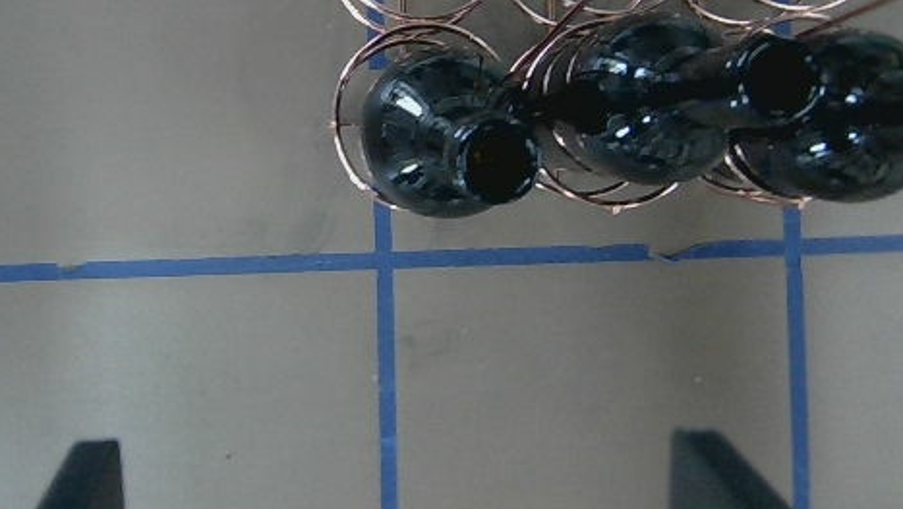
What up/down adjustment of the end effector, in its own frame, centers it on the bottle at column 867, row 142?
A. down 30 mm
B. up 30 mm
B
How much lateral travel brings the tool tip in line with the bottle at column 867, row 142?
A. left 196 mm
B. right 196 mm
B
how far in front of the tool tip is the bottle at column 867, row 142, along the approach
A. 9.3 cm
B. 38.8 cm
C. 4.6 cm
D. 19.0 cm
D
